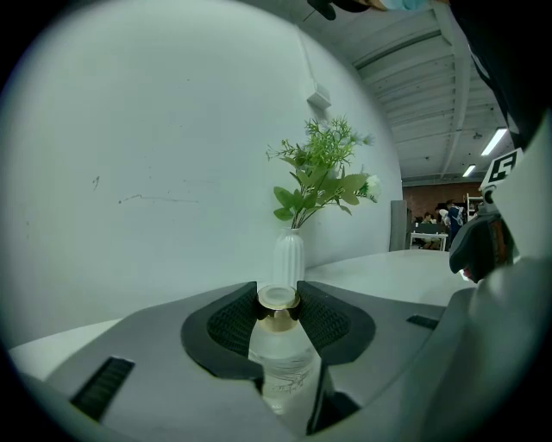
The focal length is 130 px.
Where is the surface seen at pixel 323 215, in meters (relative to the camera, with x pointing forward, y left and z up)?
(0.399, -0.149, 0.015)

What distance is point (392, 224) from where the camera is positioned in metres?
0.93

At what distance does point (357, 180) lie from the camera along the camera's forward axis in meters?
0.18

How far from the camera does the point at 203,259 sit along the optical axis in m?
0.22

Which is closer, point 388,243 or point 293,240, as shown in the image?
point 293,240

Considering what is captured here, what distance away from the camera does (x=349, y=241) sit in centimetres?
50.2

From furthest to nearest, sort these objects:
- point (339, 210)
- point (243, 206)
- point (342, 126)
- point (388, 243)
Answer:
1. point (388, 243)
2. point (339, 210)
3. point (243, 206)
4. point (342, 126)

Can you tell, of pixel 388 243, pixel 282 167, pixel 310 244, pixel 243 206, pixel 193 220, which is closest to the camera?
pixel 193 220

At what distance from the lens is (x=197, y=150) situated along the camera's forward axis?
0.686 feet

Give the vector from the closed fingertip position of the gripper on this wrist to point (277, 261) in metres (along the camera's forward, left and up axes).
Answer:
(0.129, 0.007, -0.024)

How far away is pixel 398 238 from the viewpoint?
89.4 centimetres

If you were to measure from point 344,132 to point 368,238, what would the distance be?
25.79 inches

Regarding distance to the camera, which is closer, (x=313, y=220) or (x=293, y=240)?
(x=293, y=240)

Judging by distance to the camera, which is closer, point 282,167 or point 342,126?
point 342,126

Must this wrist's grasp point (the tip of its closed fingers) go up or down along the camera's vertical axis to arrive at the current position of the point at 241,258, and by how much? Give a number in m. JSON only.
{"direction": "down", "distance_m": 0.028}

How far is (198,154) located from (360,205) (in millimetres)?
644

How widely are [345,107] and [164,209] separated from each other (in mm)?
879

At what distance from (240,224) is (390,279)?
392 mm

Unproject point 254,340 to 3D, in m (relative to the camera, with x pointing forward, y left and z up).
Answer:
(0.140, 0.032, -0.166)

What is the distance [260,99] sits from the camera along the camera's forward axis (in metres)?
0.27

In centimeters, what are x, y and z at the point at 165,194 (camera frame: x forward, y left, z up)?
(18.5, 19.6, 4.5)

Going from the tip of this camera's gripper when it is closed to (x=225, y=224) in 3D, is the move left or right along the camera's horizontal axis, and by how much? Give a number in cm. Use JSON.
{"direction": "left", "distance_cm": 10.9}

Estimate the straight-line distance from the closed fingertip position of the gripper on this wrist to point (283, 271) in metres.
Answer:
0.13

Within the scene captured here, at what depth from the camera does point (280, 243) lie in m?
0.24

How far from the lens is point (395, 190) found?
3.660 feet

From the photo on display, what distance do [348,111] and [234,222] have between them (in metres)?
0.82

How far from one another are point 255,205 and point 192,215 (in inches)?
5.00
